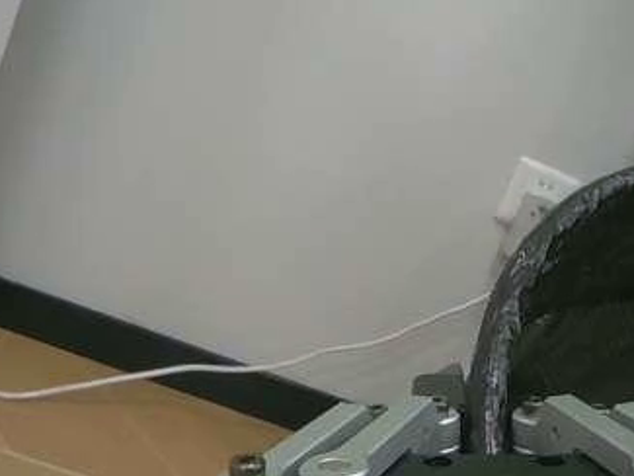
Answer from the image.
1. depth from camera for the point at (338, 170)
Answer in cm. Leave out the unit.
95.0
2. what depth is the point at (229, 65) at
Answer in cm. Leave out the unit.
93.3
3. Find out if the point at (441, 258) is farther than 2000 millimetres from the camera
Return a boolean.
False
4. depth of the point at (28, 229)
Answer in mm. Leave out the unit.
991
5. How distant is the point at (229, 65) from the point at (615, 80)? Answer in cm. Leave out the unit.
47.0
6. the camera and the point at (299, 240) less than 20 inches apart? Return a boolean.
False
